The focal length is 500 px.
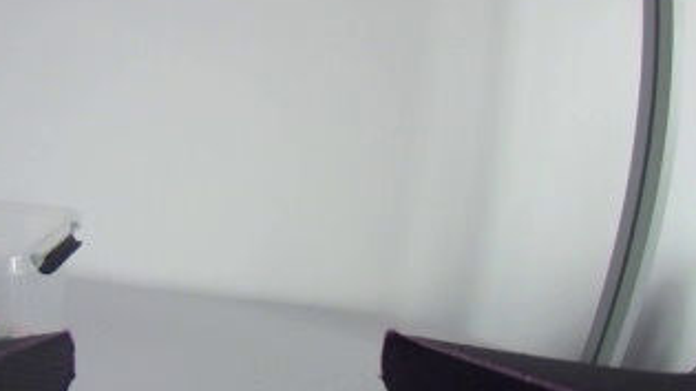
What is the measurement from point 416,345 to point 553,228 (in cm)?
87.8

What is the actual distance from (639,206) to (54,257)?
743mm

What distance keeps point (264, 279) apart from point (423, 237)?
276mm

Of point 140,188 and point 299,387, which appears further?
point 140,188

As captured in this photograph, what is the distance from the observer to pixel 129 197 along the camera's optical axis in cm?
74.8

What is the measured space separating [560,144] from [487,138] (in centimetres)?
15.6

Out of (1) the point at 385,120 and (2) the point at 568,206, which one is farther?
(2) the point at 568,206

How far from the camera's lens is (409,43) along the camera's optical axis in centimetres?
78.7

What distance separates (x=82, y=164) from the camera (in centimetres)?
72.5

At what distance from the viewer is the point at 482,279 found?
2.900 ft

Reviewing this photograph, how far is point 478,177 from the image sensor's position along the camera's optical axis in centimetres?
84.7

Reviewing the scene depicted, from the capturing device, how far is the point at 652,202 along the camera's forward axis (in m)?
0.629

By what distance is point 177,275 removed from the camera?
0.784 metres

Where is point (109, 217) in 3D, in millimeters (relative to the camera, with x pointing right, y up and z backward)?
(-383, -35, -748)

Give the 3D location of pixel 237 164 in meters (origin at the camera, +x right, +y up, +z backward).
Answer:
(-0.171, 0.049, -0.771)

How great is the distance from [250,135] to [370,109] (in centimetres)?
19.3

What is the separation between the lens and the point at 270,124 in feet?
2.526

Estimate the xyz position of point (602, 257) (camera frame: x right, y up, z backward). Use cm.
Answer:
(52.6, -11.7, -93.0)

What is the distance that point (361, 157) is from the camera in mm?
805

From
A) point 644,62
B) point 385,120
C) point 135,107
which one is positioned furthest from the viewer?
point 385,120

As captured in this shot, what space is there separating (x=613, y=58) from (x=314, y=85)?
59.1 cm

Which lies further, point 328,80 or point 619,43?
point 619,43

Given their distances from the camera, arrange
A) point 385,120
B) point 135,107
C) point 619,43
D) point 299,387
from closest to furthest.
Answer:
point 299,387 < point 135,107 < point 385,120 < point 619,43
